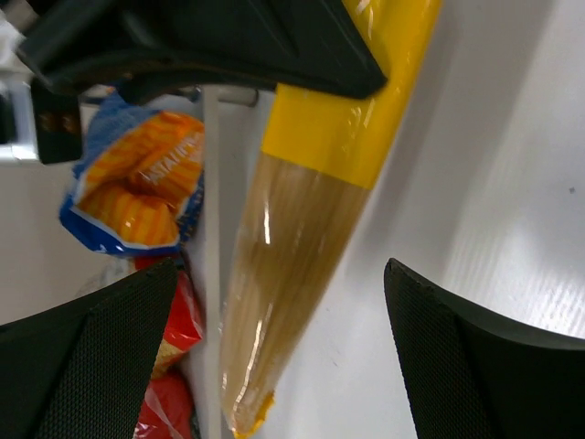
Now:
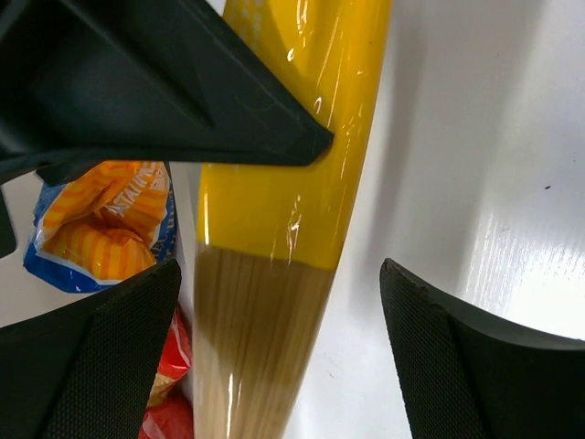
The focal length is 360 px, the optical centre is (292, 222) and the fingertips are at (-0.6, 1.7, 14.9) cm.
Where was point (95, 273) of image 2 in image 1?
[123, 234]
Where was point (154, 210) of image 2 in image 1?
[188, 182]
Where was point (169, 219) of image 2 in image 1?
[198, 195]
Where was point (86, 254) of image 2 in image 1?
[117, 216]
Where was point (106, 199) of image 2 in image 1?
[145, 165]
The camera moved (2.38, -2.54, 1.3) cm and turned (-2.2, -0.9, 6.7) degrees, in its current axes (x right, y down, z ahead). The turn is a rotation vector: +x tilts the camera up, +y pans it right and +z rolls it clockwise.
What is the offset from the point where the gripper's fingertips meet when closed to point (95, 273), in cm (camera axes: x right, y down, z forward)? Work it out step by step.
Match in image 1: (123, 234)
Lens distortion: small
With the camera's turn undone = (123, 234) rotated by (2.2, 0.9, -6.7) degrees = (132, 239)
Shift in x = 132 - 95 = 37 px
Pixels from centre = 132 - 292 = -160 px
Depth = (focal length * move right - pixels from centre * move ahead) / shift = (360 * 2.38 - (-160) * 1.3) / 37 = (856.8 - (-208)) / 37 = 1064.8 / 37 = 28.8 cm
Right of the camera: about -15.9 cm
Down from the camera: about 4.0 cm
From the fingertips = (right, down, depth) - fingertips = (-15.9, 4.0, 28.8) - (-0.6, 1.7, 14.9) = (-15.3, 2.3, 13.9) cm
Between the fingers? no
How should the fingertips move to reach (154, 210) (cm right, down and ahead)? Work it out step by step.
Match in image 1: (188, 182)
Lens distortion: small
With the camera's turn undone = (188, 182) rotated by (2.2, 0.9, -6.7) degrees = (189, 180)
Shift in x = 189 - 154 = 35 px
Pixels from centre = 189 - 292 = -103 px
Depth = (focal length * move right - pixels from centre * move ahead) / shift = (360 * 2.38 - (-103) * 1.3) / 35 = (856.8 - (-133.9)) / 35 = 990.7 / 35 = 28.3 cm
Right of the camera = (x - centre x) * depth / focal length = (154 - 292) * 28.3 / 360 = -10.8 cm
Down from the camera = (y - centre y) * depth / focal length = (210 - 222) * 28.3 / 360 = -0.9 cm
From the fingertips = (right, down, depth) - fingertips = (-10.8, -0.9, 28.3) - (-0.6, 1.7, 14.9) = (-10.2, -2.6, 13.4) cm
Between the fingers? no
